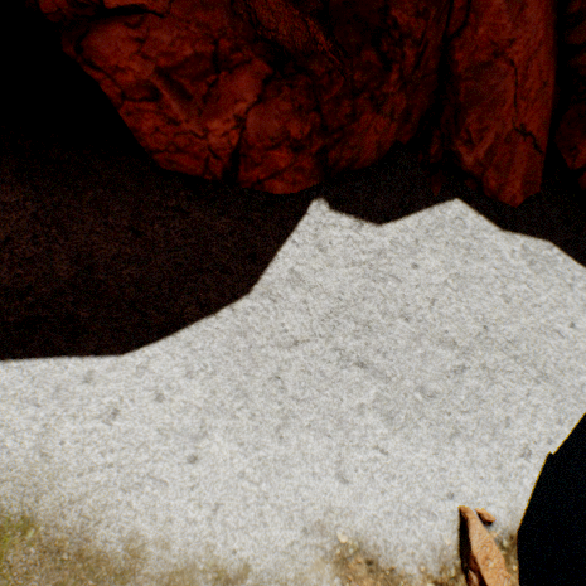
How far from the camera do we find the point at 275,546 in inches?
244

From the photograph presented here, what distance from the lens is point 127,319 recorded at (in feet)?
24.7

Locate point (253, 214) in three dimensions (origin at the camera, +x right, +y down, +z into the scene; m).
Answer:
(-0.79, -1.60, 8.54)

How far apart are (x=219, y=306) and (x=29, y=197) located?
4.05 metres

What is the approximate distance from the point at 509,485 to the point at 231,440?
5962 mm

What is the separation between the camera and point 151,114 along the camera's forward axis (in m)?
8.16

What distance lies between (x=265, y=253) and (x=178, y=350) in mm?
2581

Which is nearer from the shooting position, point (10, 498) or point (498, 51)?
point (10, 498)

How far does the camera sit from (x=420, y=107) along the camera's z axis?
9.75 meters

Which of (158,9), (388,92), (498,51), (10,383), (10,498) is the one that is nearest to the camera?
(10,498)

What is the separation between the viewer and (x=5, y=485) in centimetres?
593

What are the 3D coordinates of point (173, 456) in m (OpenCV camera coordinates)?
(-1.94, 2.69, 6.53)

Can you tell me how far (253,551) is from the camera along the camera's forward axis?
6095 mm

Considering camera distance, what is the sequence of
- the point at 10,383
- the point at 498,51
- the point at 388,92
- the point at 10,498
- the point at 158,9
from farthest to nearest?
1. the point at 498,51
2. the point at 388,92
3. the point at 158,9
4. the point at 10,383
5. the point at 10,498

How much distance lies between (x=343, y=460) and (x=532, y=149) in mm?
9567

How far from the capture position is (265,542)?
620cm

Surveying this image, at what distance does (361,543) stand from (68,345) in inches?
239

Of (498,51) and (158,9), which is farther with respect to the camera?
(498,51)

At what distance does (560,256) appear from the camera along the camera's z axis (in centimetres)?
1087

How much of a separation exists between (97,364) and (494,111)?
10.4 metres

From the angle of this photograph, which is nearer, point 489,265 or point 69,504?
point 69,504

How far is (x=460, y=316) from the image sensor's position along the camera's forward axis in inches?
356

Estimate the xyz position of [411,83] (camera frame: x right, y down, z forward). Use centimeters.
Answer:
(273, -476, 939)
